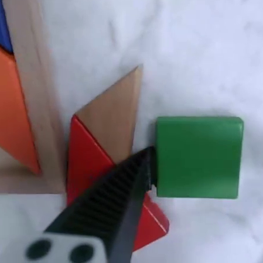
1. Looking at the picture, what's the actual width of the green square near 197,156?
It's about 1.3 in across.
